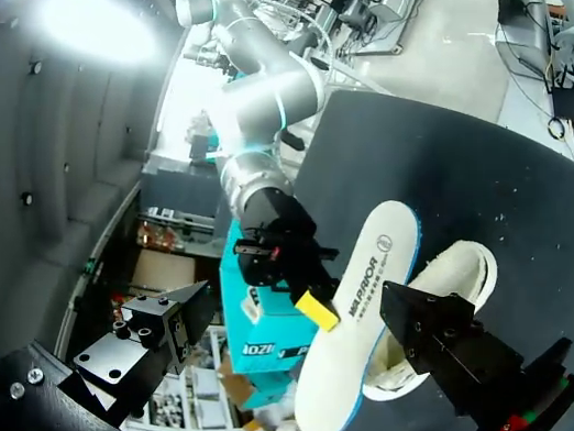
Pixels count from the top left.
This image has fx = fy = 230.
Estimate depth: point column 224, row 135. I need it in mm.
310 millimeters.
Depth of point column 438, row 305 from the viewer, in mm?
67 millimeters.
Between point column 443, row 312 and point column 152, row 132, how far is it, in mm?
5292 millimeters.
Is point column 443, row 312 in excess of 30 millimeters from the lens? True or false?
True.
Could you estimate how far point column 434, row 94 is from the camera, in mm?
989 millimeters.
Say the depth of point column 247, row 267. I need it in mm.
277 millimeters.
At what distance from the camera does point column 145, row 156 appear, in mm?
4347 millimeters.
Point column 247, row 267 is how far from point column 434, row 94, in mm?
1359 millimeters.
